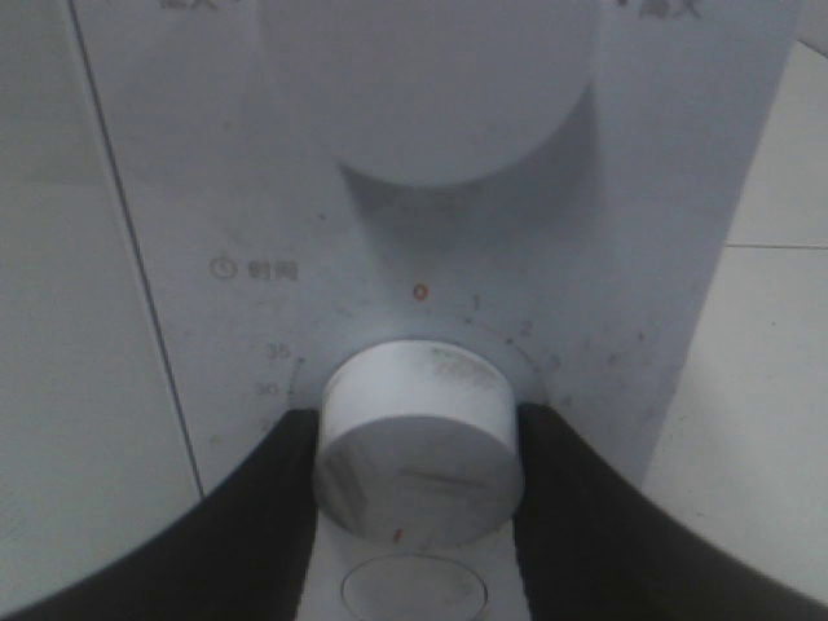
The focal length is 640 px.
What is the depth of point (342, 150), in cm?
7.7
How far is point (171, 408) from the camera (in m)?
0.126
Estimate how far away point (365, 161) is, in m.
0.077
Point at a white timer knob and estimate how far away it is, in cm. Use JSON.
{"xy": [422, 440], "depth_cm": 10.2}
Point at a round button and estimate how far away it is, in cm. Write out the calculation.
Position in the image: (414, 589)
Edges: (342, 587), (485, 587)
Apparent size = 485 - 342 = 143 px
Real size ≈ 3.4 cm
Distance = focal length · real size / apparent size = 640 · 3.4 / 143 = 15.2 cm
